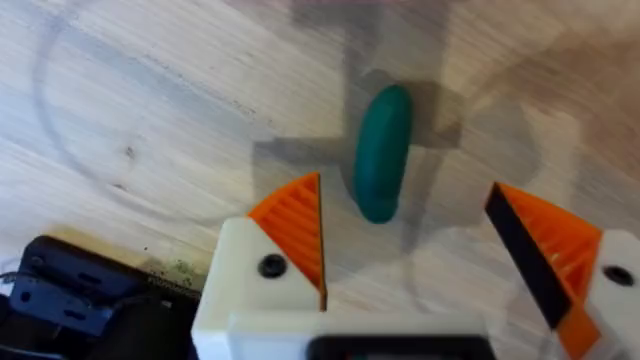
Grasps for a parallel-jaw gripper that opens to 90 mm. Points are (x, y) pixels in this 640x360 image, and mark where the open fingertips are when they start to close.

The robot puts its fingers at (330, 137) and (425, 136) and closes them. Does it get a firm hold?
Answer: Yes

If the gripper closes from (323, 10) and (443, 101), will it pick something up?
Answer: No

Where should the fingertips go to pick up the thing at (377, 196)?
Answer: [[335, 152], [415, 155]]

